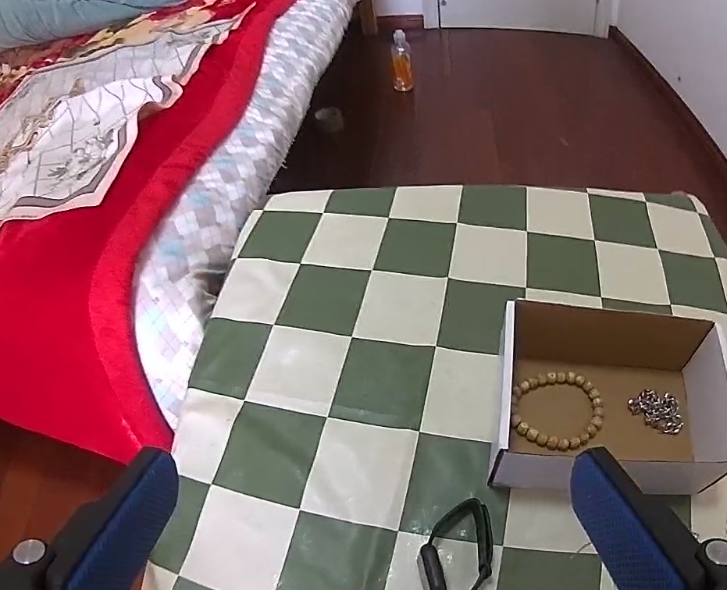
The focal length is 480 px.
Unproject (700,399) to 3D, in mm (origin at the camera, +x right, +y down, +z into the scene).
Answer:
(273, 83, 312)

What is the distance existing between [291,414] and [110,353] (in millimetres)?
222

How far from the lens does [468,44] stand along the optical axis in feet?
6.334

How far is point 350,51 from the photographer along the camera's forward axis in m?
1.956

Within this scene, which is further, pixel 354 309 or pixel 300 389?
pixel 354 309

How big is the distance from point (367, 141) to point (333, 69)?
2.018 feet

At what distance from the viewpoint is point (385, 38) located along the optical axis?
2.042 metres

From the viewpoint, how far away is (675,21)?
4.213ft

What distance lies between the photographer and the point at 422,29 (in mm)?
2099

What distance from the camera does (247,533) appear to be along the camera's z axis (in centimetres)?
31.8

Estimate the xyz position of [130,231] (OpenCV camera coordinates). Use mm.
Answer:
(-256, -71, 480)

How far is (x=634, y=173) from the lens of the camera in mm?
1226

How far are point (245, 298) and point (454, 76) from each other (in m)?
1.564

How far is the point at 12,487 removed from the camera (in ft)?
2.602

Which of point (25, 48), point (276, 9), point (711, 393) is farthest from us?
point (25, 48)

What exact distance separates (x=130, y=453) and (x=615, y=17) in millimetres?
2575

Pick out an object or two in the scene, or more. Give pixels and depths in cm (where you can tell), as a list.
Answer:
- dark fitness band (457, 554)
- bed (1, 281): 46.7 cm

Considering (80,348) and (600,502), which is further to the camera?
(80,348)
